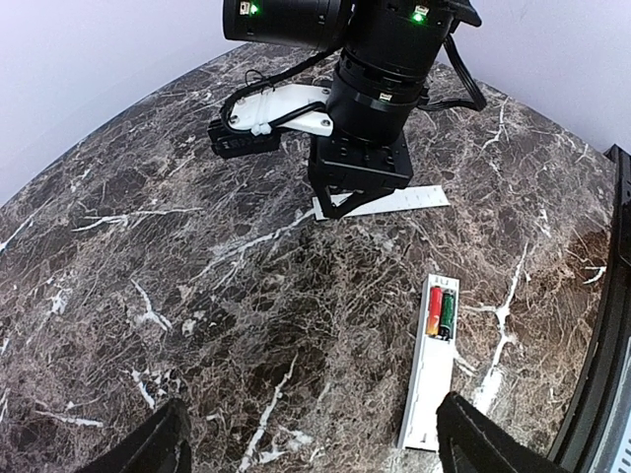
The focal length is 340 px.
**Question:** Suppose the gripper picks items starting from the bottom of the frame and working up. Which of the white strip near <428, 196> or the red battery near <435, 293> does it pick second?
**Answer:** The white strip.

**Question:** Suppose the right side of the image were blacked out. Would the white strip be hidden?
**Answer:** Yes.

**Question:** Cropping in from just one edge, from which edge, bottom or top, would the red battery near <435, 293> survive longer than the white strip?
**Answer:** Top.

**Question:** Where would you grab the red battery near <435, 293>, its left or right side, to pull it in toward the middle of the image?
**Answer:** Left.

